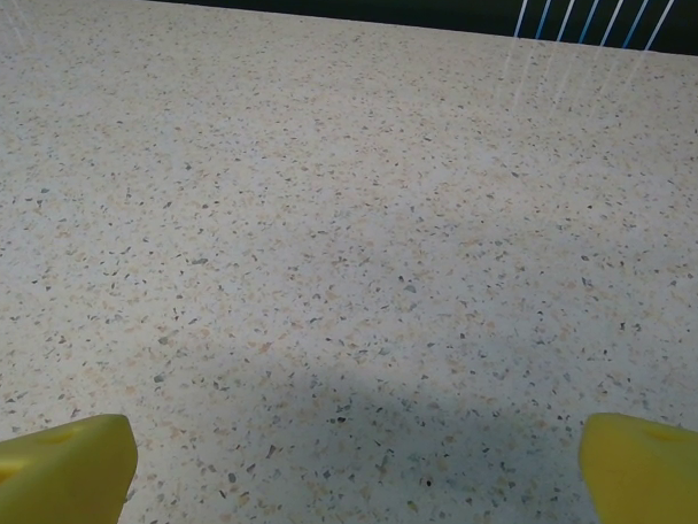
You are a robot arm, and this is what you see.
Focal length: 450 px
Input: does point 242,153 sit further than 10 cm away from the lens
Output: yes
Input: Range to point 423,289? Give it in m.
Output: roughly 0.208 m
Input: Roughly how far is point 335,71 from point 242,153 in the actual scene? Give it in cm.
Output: roughly 11.4 cm
